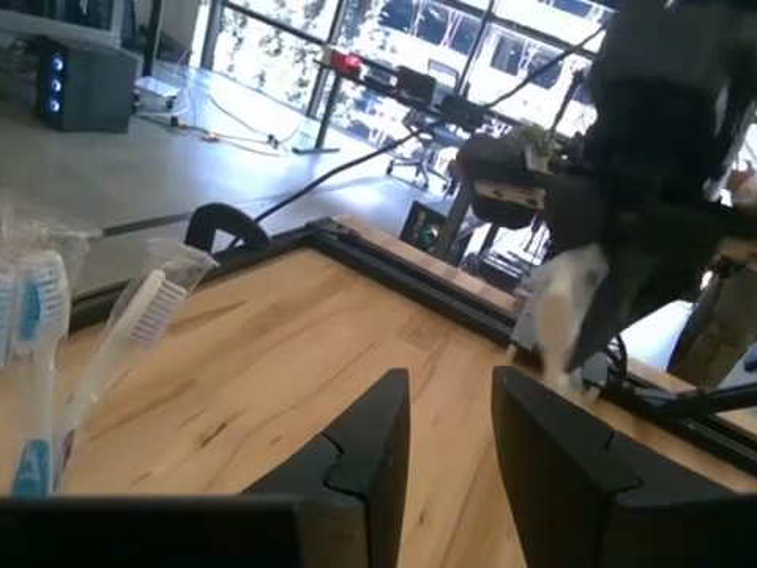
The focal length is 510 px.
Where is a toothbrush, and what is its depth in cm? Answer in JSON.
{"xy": [141, 325], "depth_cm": 19.6}
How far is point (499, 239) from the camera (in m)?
3.156
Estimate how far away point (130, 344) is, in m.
0.196
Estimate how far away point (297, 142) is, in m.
4.530
